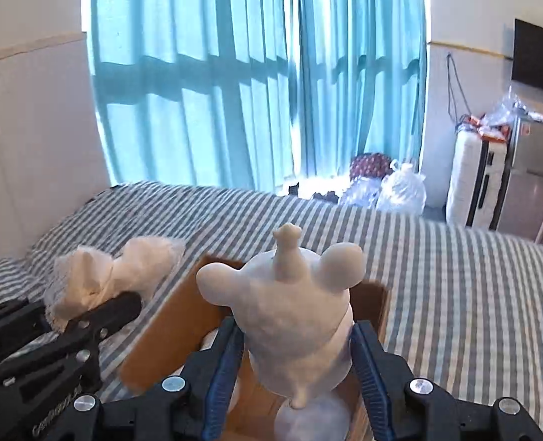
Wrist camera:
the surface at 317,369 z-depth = 0.11 metres
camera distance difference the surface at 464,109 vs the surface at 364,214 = 1.08 metres
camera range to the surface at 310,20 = 1.85 metres
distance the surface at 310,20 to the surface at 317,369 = 2.30 metres
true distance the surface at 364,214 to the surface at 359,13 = 1.91 metres
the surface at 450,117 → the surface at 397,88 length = 0.42 metres
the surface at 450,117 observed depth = 1.71 metres
